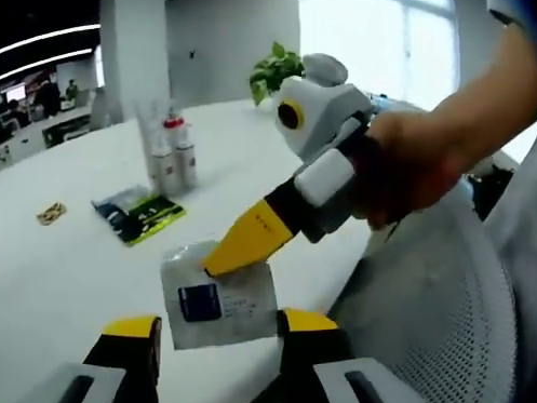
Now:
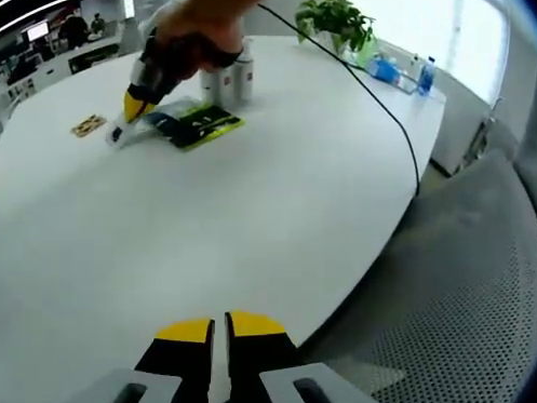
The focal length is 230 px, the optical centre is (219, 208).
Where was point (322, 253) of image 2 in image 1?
hidden
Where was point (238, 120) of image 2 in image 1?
[181, 209]
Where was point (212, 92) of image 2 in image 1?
[158, 181]
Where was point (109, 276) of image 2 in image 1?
[69, 357]
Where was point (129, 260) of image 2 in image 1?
[83, 345]
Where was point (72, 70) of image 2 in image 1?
[47, 141]
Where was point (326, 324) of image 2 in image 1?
[255, 398]
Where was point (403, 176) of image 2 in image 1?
[349, 237]
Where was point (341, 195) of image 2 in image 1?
[276, 274]
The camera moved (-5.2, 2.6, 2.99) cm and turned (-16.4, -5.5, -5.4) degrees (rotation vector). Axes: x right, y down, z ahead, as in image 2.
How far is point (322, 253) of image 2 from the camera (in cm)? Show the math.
In image 1: hidden, so can't triangulate
Estimated depth ~ 19.3 cm
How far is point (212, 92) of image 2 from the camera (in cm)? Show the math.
In image 1: (158, 181)
Lens distortion: too large to triangulate
Estimated depth ~ 35.4 cm
